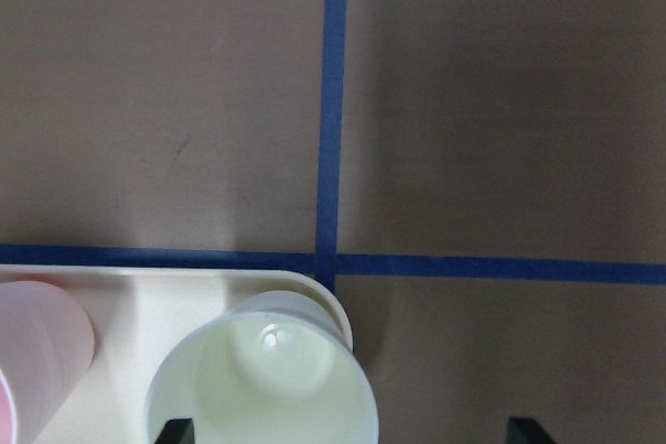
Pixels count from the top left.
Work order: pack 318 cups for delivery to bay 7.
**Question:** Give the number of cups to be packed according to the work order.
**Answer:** 318 cups

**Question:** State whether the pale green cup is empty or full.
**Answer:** It looks empty

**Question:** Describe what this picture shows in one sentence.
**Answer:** A pale green cup and a partly visible pink cup are on a white tray, which rests on a brownish-grey surface marked with crossing strips of blue tape.

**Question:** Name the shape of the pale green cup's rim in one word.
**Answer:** Round

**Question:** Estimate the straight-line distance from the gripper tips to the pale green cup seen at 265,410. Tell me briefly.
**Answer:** Looks like 9.8 centimetres.

